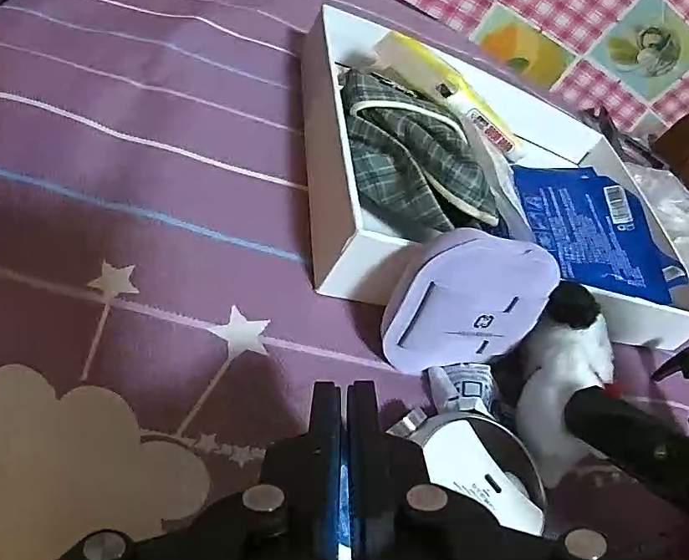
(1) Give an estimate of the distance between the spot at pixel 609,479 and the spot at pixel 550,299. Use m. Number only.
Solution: 0.101
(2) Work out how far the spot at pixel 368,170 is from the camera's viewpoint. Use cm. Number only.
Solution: 22.4
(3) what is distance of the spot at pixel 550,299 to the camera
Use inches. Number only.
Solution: 7.4
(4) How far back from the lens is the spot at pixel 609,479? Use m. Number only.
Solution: 0.208
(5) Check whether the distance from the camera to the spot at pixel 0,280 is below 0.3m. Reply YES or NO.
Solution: YES
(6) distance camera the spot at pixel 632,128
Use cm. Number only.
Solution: 55.8
